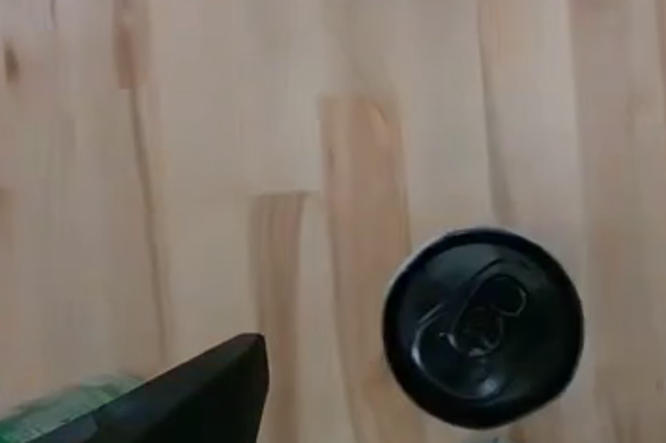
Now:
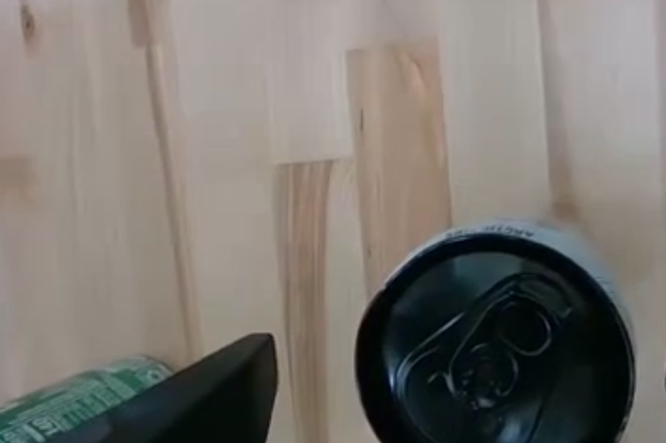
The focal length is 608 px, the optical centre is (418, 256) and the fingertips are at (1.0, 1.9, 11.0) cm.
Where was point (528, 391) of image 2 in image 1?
[509, 344]
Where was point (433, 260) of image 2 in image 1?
[438, 250]
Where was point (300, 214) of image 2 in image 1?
[274, 238]
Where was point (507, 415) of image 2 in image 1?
[497, 363]
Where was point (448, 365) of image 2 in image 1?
[451, 325]
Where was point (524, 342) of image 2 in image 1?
[506, 306]
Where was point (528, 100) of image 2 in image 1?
[473, 142]
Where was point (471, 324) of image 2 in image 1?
[468, 295]
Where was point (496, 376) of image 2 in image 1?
[486, 332]
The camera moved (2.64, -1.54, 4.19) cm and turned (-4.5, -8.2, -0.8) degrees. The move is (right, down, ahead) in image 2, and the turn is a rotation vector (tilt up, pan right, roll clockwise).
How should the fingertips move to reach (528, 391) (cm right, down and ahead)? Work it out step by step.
Match in image 1: (509, 344)
Lens distortion: small
Corrected for the turn = (509, 344) rotated by (4.5, 8.2, 0.8) degrees = (598, 300)
Parallax in y = 300 - 391 = -91 px
Pixels from centre = 300 - 256 = 44 px
Depth = (focal length · move down - pixels from centre · move ahead) / parallax = (608 · (-1.54) - 44 · 4.19) / (-91) = (-936.32 - 184.36) / (-91) = -1120.68 / (-91) = 12.3 cm
Right of the camera = (x - centre x) · depth / focal length = (528 - 418) · 12.3 / 608 = 2.2 cm
Down from the camera = (y - centre y) · depth / focal length = (391 - 256) · 12.3 / 608 = 2.7 cm
From the fingertips = (right, down, depth) - fingertips = (2.2, 2.7, 12.3) - (1.0, 1.9, 11.0) = (1.2, 0.8, 1.3) cm
Would closing now pinch that exact spot? maybe
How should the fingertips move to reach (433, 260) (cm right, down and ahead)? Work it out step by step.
Match in image 1: (438, 250)
Lens distortion: small
Corrected for the turn = (438, 250) rotated by (4.5, 8.2, 0.8) degrees = (527, 202)
Parallax in x = 527 - 433 = 94 px
Pixels from centre = 527 - 418 = 109 px
Depth = (focal length · move right - pixels from centre · move ahead) / parallax = (608 · 2.64 - 109 · 4.19) / 94 = (1605.12 - 456.71) / 94 = 1148.41 / 94 = 12.2 cm
Right of the camera = (x - centre x) · depth / focal length = (433 - 418) · 12.2 / 608 = 0.3 cm
Down from the camera = (y - centre y) · depth / focal length = (260 - 256) · 12.2 / 608 = 0.1 cm
From the fingertips = (right, down, depth) - fingertips = (0.3, 0.1, 12.2) - (1.0, 1.9, 11.0) = (-0.7, -1.8, 1.2) cm
Would closing now pinch that exact spot? no
